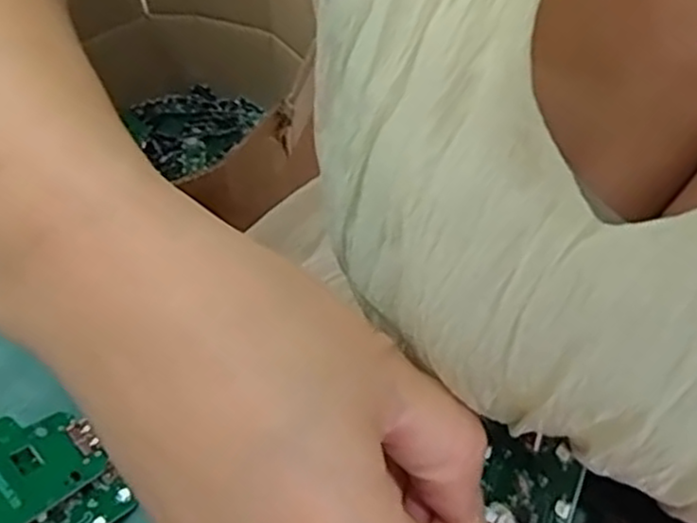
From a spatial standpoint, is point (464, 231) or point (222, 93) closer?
point (464, 231)

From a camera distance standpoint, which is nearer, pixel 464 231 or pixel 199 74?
pixel 464 231

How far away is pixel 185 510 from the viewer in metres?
0.14

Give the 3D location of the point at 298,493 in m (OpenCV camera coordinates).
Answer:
(-0.009, 0.041, 0.129)

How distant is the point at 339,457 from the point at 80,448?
0.16 meters

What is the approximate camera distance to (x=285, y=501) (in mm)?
128

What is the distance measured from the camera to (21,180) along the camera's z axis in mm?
139

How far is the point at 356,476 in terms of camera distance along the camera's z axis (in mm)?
135

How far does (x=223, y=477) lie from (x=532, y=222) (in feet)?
0.23

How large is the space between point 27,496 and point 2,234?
5.36 inches

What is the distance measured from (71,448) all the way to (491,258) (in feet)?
0.62

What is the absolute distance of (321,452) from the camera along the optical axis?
0.13 metres

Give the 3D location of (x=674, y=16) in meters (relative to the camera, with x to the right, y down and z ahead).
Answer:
(0.059, -0.044, 0.135)

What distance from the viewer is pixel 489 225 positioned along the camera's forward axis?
13.4cm

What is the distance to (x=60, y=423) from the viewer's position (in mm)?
263

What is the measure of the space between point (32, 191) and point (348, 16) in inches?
3.55

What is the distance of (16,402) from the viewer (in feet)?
0.89

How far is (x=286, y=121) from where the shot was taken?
639 millimetres

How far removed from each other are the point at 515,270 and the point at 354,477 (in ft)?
0.16

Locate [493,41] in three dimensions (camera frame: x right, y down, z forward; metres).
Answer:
(0.026, -0.040, 0.133)
